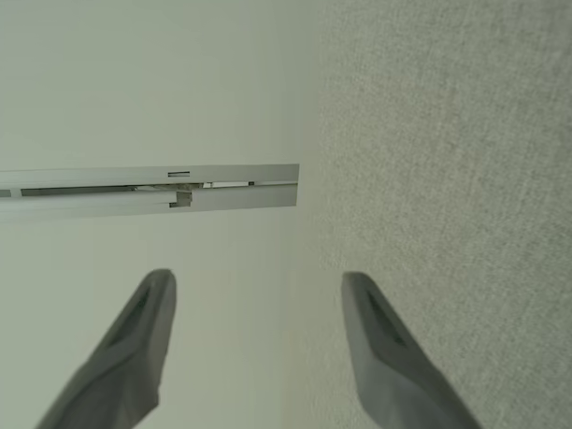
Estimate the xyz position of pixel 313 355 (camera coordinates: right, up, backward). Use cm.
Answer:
(2.2, -11.3, -36.5)

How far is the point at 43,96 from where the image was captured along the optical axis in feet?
2.120

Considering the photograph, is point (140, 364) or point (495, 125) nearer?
point (140, 364)

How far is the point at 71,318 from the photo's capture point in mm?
818

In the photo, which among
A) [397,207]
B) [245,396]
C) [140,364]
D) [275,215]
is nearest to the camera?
[140,364]

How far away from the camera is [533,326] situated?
146 millimetres

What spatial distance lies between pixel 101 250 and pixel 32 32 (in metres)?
0.353

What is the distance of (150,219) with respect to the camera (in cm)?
76.6

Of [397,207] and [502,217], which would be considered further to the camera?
[397,207]

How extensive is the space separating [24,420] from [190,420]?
0.353m

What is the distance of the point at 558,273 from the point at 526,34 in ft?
0.233

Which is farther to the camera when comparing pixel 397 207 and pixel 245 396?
pixel 245 396

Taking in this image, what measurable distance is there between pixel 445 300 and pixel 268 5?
581mm

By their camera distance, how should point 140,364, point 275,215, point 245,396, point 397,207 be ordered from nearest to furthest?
1. point 140,364
2. point 397,207
3. point 275,215
4. point 245,396

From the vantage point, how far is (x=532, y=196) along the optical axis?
14.6cm

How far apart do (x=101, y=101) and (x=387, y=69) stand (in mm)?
551

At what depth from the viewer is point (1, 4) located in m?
0.585

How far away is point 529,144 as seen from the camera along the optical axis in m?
0.146

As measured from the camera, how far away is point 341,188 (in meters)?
0.294

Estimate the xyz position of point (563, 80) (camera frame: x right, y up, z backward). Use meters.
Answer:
(0.075, 0.036, -0.134)

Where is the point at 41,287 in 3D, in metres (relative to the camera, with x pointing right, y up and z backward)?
(-0.435, -0.130, -0.777)

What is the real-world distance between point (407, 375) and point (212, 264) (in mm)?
770

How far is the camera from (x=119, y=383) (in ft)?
0.253
